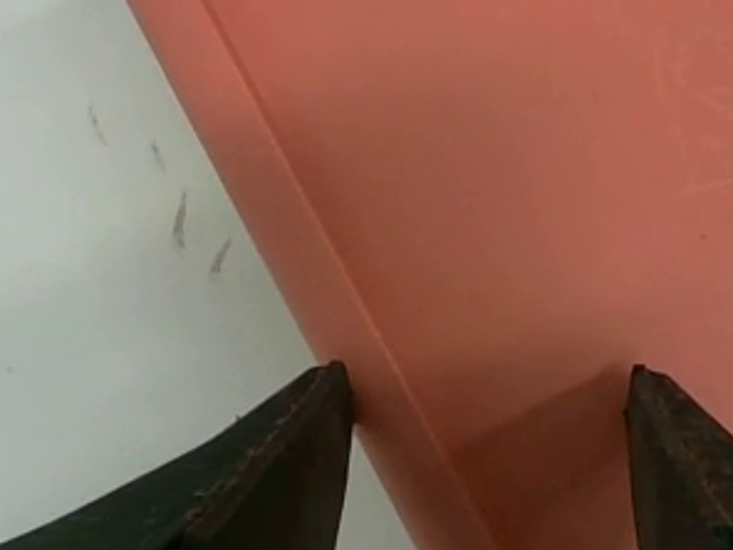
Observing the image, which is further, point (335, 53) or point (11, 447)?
point (11, 447)

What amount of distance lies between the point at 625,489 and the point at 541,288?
0.035 metres

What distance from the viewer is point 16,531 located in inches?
13.18

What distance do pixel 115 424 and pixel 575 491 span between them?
0.208 metres

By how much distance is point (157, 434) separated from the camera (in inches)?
12.72

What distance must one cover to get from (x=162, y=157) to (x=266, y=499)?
0.738ft

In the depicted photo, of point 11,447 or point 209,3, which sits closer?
point 209,3

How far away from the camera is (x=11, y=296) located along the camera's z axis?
33.1cm

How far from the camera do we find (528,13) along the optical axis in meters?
0.150

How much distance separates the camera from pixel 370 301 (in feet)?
0.506

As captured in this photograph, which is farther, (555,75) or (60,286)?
(60,286)

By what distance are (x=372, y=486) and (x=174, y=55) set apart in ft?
0.610

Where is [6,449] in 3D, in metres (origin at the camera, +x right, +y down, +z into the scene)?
(-0.113, 0.056, 0.334)

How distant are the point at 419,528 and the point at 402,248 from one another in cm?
4.4

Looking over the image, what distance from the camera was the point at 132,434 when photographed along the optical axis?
0.325m

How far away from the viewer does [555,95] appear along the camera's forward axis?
0.150 metres

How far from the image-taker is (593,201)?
0.150 metres

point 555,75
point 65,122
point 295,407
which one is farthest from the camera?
point 65,122

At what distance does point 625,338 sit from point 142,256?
20.4cm

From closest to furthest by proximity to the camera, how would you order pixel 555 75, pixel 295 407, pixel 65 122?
pixel 295 407, pixel 555 75, pixel 65 122

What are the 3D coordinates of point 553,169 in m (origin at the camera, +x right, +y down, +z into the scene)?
(0.030, -0.017, 0.151)

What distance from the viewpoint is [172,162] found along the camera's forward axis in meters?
0.317

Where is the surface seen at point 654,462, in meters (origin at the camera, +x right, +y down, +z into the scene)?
(0.035, 0.023, 0.116)
